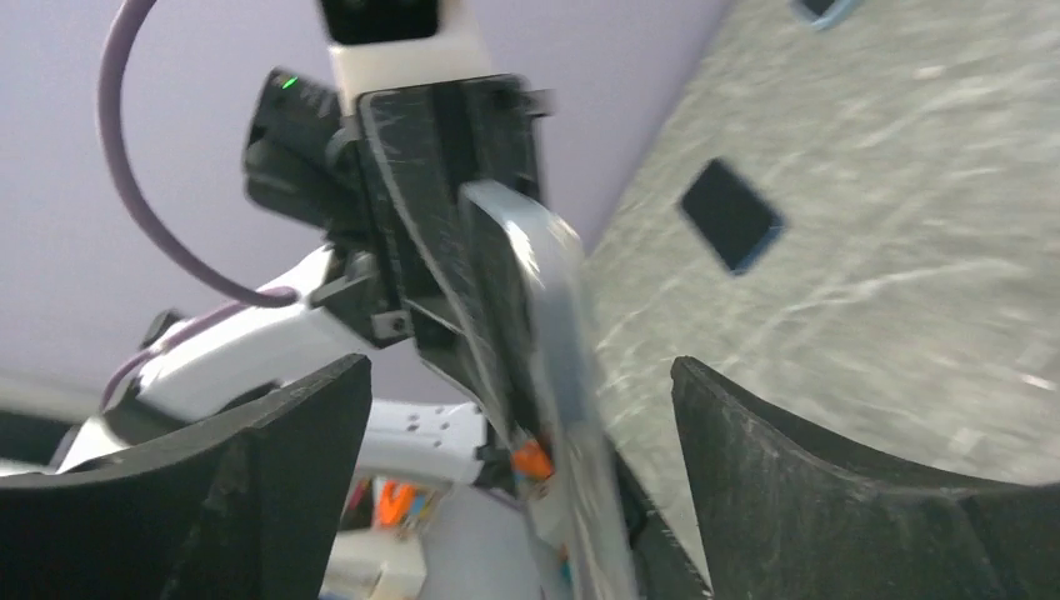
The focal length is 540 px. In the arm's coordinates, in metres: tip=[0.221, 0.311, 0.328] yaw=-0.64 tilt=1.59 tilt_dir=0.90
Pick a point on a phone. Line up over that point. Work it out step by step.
Phone: pixel (738, 224)
Spot straight below the gripper: (518, 365)
Error right in the picture ~ -0.072 m, ignoring height (the point only appears right of the landing spot because of the viewpoint)
Error up in the picture ~ 0.326 m
Picture right, in the arm's axes = (cos(yaw), sin(yaw)) = (cos(-0.64), sin(-0.64)) = (0.802, -0.597)
Picture up, in the arm's axes = (-sin(yaw), cos(yaw)) = (0.597, 0.802)
Move = error right * picture right + error up * picture up = -0.072 * (0.802, -0.597) + 0.326 * (0.597, 0.802) = (0.137, 0.304) m
Goal = tip + move = (0.221, 0.311) + (0.137, 0.304) = (0.358, 0.615) m
Distance to move = sqrt(0.137**2 + 0.304**2) = 0.333 m
Lined up before the move (within 0.02 m)? 0.333 >= 0.02, so no
